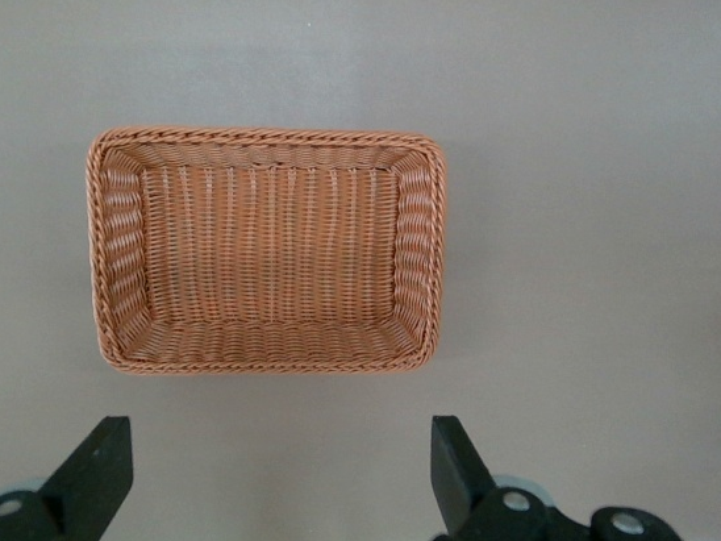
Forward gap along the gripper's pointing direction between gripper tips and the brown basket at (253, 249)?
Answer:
39.2 centimetres
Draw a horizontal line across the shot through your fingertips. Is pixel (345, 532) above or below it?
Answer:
below
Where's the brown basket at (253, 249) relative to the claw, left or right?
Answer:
left
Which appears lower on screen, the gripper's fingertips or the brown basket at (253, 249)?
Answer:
the gripper's fingertips
